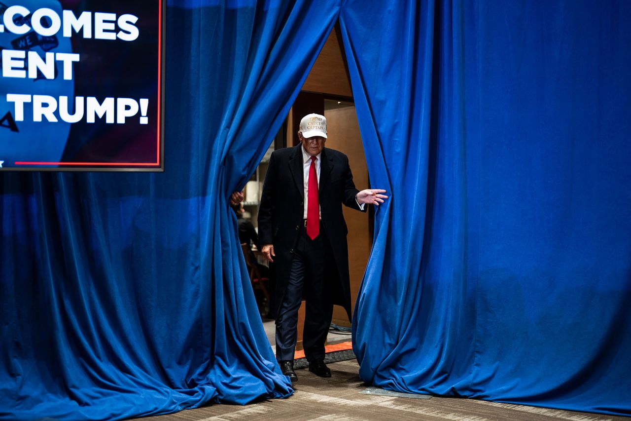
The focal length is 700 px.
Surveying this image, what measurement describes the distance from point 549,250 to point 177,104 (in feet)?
6.72

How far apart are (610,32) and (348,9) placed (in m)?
1.44

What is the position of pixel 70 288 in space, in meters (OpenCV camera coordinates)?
(-1.16, 0.37, 3.33)

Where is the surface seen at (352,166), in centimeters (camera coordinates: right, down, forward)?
(32, -38, 605)

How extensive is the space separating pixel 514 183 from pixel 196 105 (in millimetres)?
1718

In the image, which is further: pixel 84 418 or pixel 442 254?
pixel 442 254

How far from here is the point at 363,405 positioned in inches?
136

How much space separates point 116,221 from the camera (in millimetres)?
3480

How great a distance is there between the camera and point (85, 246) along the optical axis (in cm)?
338

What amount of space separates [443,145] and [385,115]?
0.37 m

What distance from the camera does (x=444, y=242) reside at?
3908 mm

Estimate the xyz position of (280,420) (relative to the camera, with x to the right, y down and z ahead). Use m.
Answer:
(-0.16, 0.94, 3.13)

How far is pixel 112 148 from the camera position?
3.20m

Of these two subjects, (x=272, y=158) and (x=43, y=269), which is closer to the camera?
(x=43, y=269)

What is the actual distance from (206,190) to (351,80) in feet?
3.62

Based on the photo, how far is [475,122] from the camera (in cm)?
383

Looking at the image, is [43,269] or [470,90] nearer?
[43,269]

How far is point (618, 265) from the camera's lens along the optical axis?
3361mm

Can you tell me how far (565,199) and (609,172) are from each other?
0.25 m

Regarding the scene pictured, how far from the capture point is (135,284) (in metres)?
3.52

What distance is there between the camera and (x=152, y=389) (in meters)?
3.39
